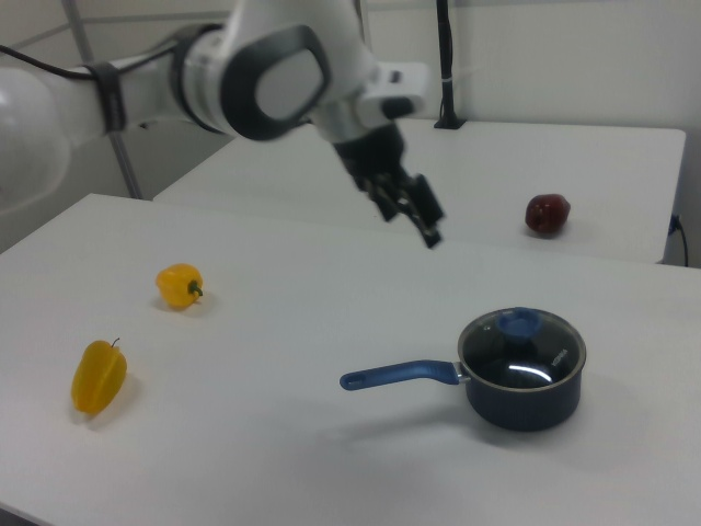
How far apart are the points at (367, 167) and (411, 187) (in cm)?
5.2
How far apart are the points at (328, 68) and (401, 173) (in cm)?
15.6
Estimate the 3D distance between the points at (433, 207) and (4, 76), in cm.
42.7
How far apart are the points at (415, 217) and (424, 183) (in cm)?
5.0
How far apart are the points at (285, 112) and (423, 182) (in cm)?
18.2
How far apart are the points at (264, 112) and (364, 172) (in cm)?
16.3
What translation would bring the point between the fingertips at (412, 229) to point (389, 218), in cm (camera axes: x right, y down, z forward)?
-2.6, -1.6, 3.1
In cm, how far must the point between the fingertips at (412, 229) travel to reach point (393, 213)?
4.4
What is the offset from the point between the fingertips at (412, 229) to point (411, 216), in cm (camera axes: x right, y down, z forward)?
-0.8, -1.1, -7.2
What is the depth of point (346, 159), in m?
0.715
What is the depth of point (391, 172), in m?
0.719
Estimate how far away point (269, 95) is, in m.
0.583
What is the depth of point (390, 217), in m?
0.847
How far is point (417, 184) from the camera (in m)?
0.705
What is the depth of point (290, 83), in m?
0.590
